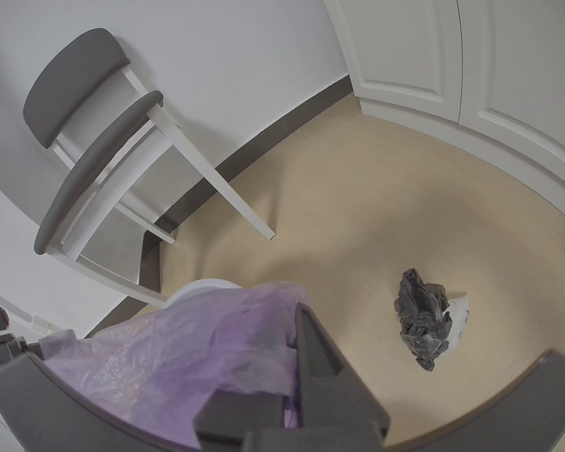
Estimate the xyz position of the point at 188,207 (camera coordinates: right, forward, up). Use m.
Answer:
(-0.414, 0.778, 0.078)

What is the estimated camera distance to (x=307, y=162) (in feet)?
2.11

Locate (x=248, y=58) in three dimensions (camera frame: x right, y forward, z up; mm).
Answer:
(-130, 524, 604)

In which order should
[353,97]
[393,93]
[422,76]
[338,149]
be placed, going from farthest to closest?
[353,97] → [338,149] → [393,93] → [422,76]

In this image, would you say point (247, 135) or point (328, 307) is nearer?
point (328, 307)

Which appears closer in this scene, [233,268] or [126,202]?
[233,268]

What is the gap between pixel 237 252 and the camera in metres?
0.56

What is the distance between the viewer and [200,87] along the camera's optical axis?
52.5 cm

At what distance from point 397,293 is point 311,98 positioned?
0.82 m

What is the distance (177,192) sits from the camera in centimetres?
72.1

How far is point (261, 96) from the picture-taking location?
642mm

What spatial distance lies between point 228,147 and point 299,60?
0.48 m

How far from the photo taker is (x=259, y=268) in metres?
0.50

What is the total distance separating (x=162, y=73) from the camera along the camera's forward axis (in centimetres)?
43.7

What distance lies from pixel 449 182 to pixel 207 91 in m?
0.81

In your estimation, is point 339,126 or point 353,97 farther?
point 353,97

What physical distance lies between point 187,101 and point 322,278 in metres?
0.70

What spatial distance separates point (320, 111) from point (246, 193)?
0.53m

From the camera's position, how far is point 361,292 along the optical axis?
35.7 cm

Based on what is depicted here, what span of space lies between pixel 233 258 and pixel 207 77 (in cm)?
62.1

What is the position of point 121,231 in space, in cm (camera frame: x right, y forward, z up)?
(-64.8, 62.3, -3.6)

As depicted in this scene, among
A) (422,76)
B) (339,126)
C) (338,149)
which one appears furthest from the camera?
(339,126)

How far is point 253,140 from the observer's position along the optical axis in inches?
29.11
